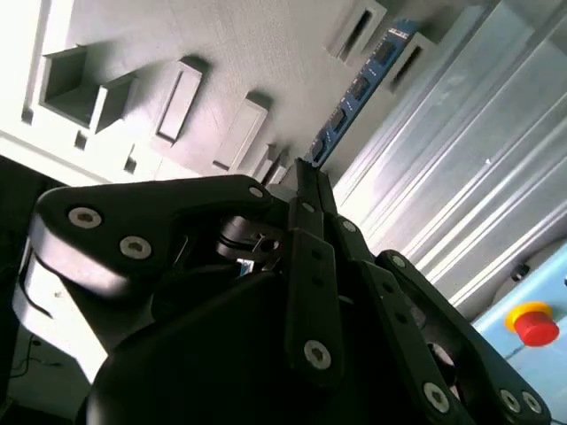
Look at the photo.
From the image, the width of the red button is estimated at 2.8cm.
